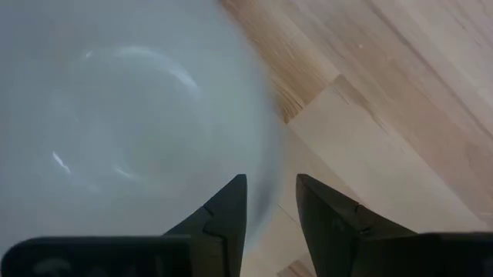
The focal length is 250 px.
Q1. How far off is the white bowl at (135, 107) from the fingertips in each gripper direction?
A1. Shift 7.8 cm left, 2.1 cm up and 5.1 cm forward.

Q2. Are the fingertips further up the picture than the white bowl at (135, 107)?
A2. No.

